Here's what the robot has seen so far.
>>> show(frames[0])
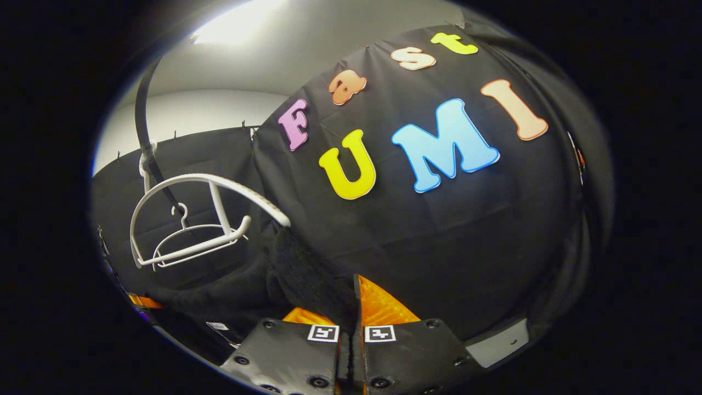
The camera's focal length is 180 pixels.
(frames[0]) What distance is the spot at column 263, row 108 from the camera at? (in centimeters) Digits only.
234.2

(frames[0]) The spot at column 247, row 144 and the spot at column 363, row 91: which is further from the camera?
spot at column 247, row 144

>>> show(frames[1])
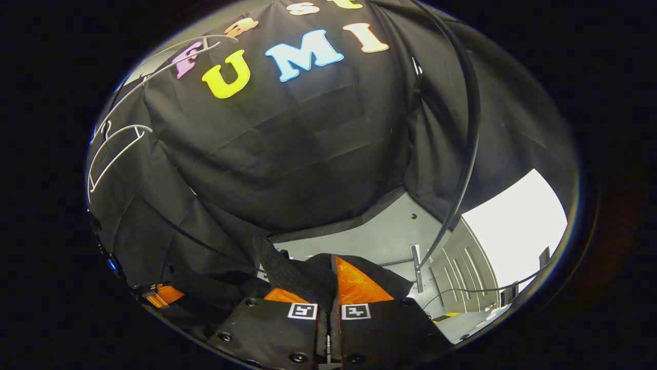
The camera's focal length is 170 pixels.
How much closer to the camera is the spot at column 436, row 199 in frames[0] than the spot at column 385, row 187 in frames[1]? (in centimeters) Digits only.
54.4

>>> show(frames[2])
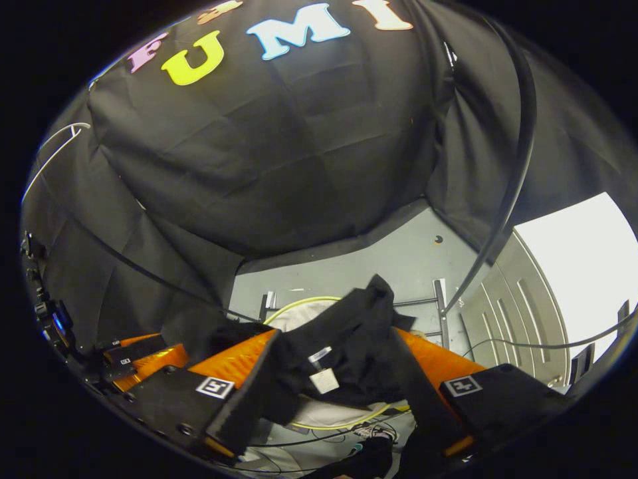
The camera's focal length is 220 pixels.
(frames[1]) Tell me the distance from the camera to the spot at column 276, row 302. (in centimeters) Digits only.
6.6

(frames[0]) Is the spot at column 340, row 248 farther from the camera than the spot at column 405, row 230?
yes

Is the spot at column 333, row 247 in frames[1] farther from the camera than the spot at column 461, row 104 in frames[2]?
yes

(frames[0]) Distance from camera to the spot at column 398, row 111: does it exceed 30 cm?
yes

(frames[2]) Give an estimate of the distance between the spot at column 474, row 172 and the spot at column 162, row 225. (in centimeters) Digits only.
155.2

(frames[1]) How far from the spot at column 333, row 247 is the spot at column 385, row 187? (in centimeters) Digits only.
60.3

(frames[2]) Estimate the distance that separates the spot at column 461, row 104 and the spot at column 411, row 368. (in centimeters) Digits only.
102.5

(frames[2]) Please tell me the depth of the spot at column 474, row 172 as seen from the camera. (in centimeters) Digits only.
72.3

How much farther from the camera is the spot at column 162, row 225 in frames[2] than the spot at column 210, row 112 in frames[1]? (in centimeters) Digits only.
24.9

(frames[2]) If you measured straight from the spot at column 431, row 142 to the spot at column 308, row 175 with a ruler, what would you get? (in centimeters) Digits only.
61.5

